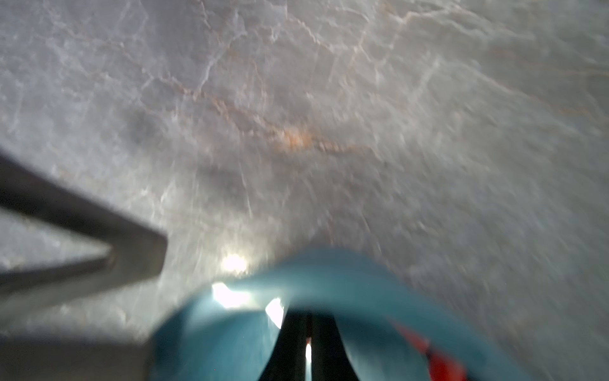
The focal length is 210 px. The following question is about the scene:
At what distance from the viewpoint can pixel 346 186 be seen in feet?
0.34

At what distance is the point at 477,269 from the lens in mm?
93

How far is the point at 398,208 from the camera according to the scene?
9.9cm

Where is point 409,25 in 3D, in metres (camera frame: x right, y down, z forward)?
(0.049, -0.070, 0.099)

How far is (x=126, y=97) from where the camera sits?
12.7cm

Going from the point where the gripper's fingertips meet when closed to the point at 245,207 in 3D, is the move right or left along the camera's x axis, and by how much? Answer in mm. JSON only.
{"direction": "left", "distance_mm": 32}

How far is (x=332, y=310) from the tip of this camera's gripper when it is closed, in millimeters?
12

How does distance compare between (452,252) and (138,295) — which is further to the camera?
(138,295)

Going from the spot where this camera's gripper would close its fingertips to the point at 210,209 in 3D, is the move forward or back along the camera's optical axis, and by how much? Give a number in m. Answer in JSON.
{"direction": "forward", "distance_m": 0.020}

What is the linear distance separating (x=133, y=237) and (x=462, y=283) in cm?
12.9

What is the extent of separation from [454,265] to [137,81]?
191 millimetres

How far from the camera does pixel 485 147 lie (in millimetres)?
93

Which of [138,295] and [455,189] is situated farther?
[138,295]

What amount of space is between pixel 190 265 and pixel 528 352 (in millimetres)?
161

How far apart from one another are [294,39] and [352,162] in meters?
0.07

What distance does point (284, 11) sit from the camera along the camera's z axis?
110 mm

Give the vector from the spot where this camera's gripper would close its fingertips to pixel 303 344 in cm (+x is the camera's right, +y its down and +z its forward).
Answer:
(-0.1, 0.0, -2.1)

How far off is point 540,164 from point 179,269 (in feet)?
0.58

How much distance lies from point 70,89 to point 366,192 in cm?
19.1

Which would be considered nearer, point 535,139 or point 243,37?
point 535,139

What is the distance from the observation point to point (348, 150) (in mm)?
103

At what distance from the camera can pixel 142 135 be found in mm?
124

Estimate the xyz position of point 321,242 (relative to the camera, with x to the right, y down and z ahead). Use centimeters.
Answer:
(0.8, 2.6, 10.5)

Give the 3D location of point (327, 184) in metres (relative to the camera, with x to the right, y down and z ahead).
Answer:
(0.011, -0.001, 0.104)

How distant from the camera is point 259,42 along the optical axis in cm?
11.2
